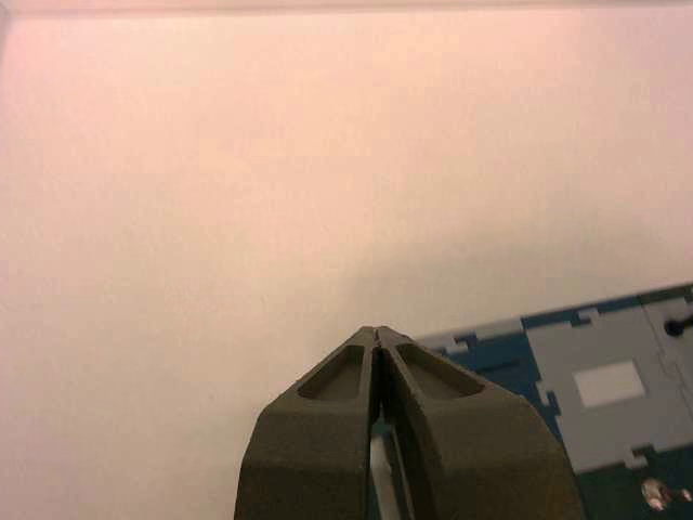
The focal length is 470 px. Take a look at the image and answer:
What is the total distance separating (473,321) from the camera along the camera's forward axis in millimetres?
434

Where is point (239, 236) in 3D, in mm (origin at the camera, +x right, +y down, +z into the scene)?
(-102, -22, 449)

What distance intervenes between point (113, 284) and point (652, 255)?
52.6 cm

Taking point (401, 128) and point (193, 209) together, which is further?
point (401, 128)

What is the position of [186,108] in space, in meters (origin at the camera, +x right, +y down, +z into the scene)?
(-0.171, -0.162, 0.500)

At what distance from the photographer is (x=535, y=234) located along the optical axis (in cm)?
47.4

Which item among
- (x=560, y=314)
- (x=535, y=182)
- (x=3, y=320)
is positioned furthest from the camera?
(x=535, y=182)

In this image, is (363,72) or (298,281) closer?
(298,281)

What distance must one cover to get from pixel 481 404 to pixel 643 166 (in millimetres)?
545

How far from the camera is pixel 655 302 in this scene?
0.360 meters

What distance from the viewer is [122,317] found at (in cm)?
41.2

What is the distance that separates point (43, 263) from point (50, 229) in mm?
35

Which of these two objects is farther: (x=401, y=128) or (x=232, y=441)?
(x=401, y=128)

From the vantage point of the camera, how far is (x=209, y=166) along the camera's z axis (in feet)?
1.559

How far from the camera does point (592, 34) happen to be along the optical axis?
0.588m

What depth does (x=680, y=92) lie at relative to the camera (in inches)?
22.11

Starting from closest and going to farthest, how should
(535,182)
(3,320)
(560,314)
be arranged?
(560,314), (3,320), (535,182)

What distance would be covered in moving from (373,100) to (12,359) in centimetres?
42.7

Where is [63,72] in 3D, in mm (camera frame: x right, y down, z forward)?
(-309, -206, 507)

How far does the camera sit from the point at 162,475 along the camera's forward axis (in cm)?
36.8

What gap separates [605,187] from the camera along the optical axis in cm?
50.2

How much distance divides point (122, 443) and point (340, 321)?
0.204 metres

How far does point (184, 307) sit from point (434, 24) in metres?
0.444
